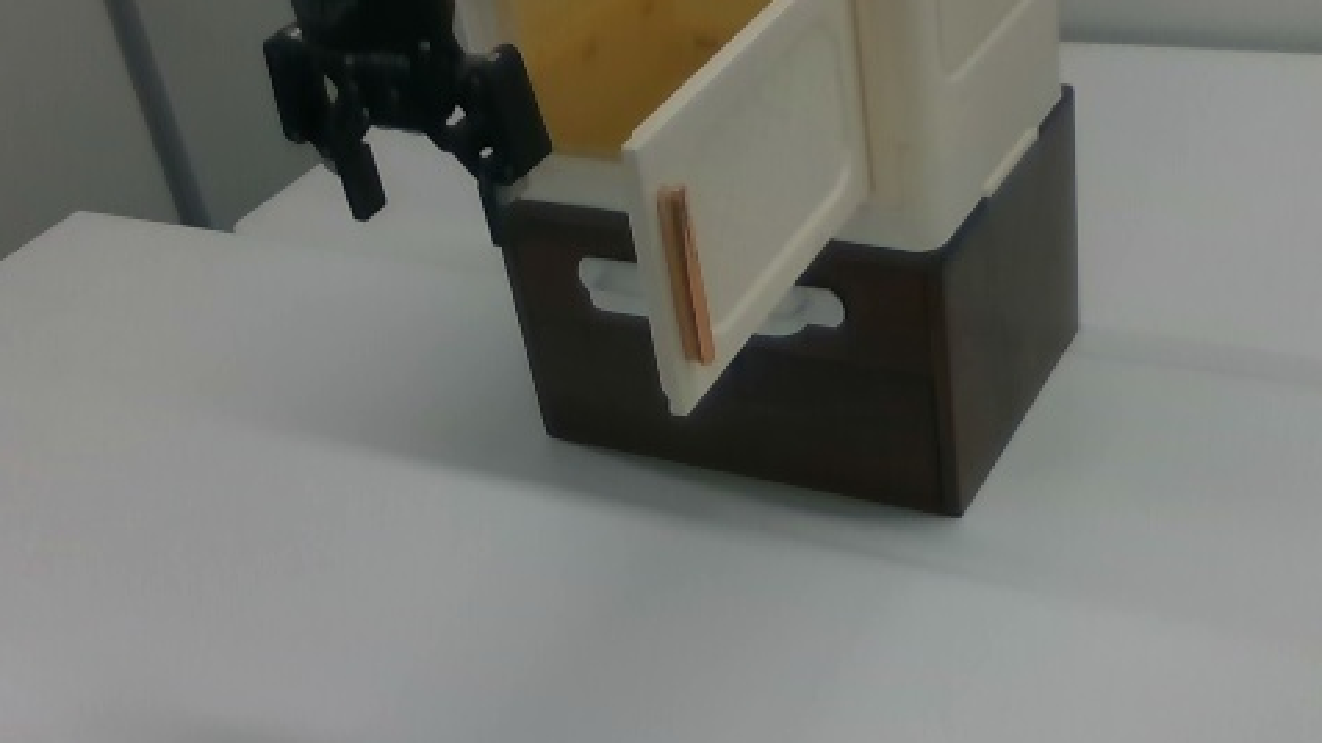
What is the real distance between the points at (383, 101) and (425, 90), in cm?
3.0
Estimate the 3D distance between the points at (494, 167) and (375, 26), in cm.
9.0
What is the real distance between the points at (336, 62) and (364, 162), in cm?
7.0
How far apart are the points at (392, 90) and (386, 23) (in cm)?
4.1
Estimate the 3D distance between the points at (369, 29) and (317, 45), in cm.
3.2
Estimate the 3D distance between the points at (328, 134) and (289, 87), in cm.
3.0
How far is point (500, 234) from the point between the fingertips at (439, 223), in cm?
5.1
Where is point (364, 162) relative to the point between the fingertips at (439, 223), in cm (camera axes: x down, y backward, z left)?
-3.3, -0.5, 4.0
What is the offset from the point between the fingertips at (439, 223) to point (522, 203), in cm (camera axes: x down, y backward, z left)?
-0.6, 3.4, -4.8
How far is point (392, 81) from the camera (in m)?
0.815
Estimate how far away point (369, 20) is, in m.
0.780
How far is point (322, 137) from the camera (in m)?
0.879
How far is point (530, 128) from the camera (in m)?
0.825
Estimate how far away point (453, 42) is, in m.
0.812
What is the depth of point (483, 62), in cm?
79.4
